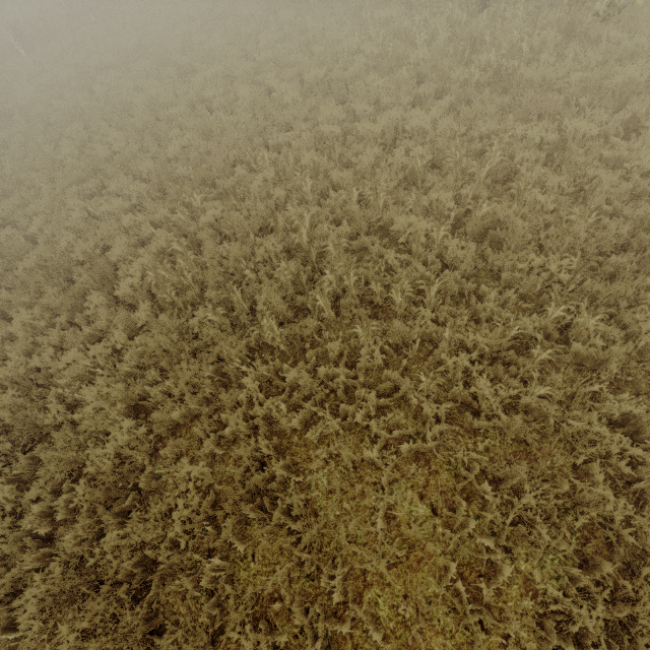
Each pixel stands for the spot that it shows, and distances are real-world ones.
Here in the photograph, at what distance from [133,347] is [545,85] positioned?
381 inches

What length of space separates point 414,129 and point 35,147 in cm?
1342

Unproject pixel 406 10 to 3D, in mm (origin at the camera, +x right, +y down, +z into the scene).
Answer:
(2582, -9929, 10266)

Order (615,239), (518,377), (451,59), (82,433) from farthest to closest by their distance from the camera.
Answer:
(451,59) → (82,433) → (615,239) → (518,377)

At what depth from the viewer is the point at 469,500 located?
3.71m

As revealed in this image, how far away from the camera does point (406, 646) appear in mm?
3209

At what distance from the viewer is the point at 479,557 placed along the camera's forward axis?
321 centimetres

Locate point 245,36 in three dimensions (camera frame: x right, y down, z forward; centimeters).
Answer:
(-304, -1101, 1238)

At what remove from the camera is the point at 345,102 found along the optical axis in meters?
9.13

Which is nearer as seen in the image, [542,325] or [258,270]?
[542,325]

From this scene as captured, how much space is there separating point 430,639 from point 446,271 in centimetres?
440

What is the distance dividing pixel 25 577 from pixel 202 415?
2791 mm

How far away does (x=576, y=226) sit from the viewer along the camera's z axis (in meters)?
4.49

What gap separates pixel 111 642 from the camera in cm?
333

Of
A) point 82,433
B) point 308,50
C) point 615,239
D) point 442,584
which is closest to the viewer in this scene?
point 442,584

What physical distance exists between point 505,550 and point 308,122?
9.33 meters

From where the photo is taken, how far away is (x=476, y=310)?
4719mm

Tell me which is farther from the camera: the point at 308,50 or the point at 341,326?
the point at 308,50

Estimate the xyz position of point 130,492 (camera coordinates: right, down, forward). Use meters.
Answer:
(-2.67, 2.29, 4.46)

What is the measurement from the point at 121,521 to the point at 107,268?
477 cm

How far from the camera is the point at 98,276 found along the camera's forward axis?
6867 millimetres

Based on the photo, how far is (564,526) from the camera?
3.13m

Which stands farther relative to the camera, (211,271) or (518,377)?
(211,271)
